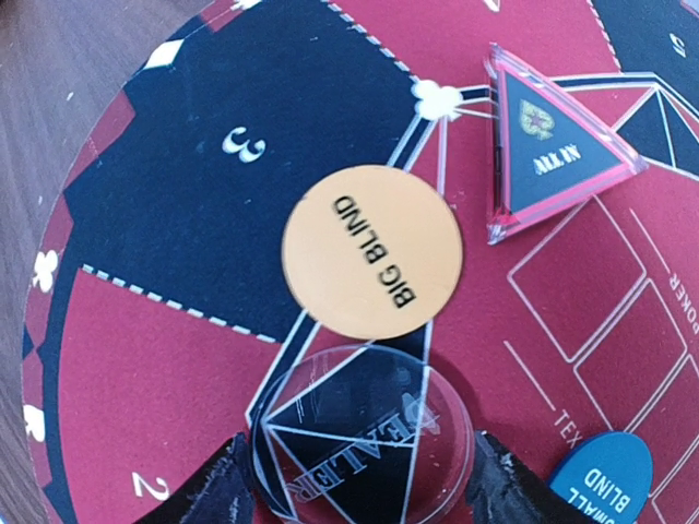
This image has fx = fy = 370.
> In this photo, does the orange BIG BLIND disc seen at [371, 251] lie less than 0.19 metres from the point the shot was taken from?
Yes.
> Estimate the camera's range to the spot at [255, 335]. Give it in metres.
0.100 metres.
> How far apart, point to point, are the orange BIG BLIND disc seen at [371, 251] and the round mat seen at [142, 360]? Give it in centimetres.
7.8 centimetres.
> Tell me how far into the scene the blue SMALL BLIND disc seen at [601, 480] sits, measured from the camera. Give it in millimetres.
88 millimetres.
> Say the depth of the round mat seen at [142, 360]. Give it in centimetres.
9.9 centimetres.
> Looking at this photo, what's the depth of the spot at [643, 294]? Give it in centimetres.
10.1 centimetres.
